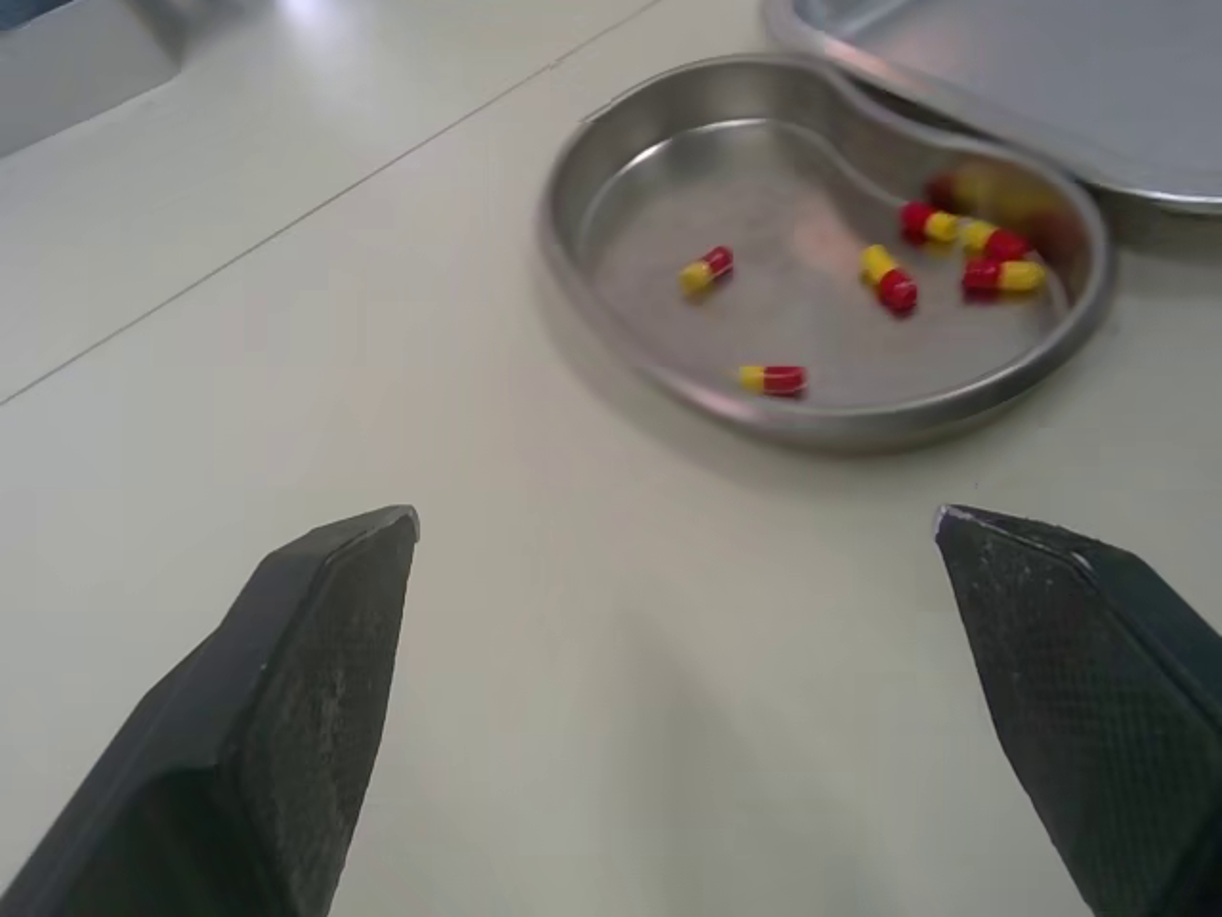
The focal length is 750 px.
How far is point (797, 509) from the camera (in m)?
0.177
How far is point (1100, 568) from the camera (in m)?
0.073
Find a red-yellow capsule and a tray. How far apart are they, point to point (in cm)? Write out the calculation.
Red-yellow capsule: pixel (760, 381), depth ~ 19.9 cm
Tray: pixel (760, 157), depth ~ 25.5 cm
Gap in the image plane ~ 8.3 cm
Depth gap = 25.5 - 19.9 = 5.6 cm
Total distance = sqrt(gap in the image plane**2 + depth gap**2) = sqrt(8.3**2 + 5.6**2) = 10.0 cm
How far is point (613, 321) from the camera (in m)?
0.208
